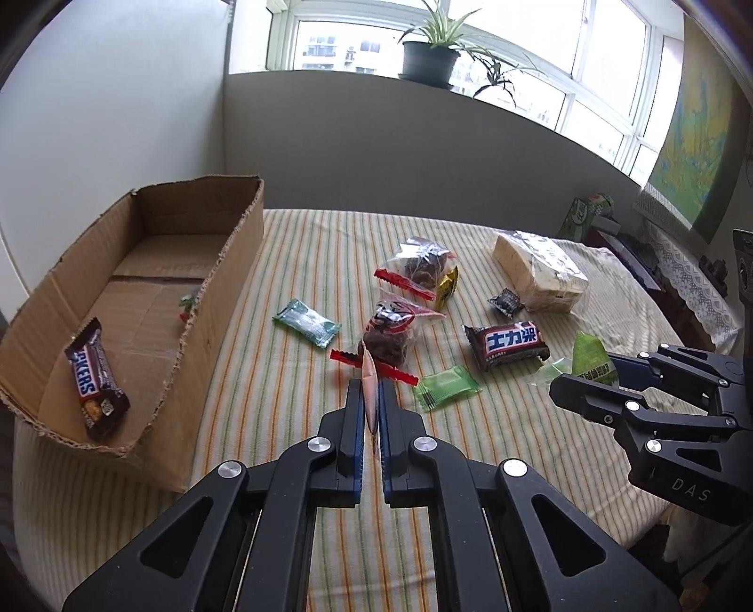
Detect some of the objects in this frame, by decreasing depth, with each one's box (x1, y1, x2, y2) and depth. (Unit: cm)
1. clear plastic snack packet: [374, 237, 455, 301]; 24.4 cm
2. gold candy wrapper: [435, 266, 459, 311]; 23.3 cm
3. snickers candy bar: [464, 321, 550, 371]; 19.8 cm
4. clear plastic snack packet: [330, 290, 445, 385]; 17.6 cm

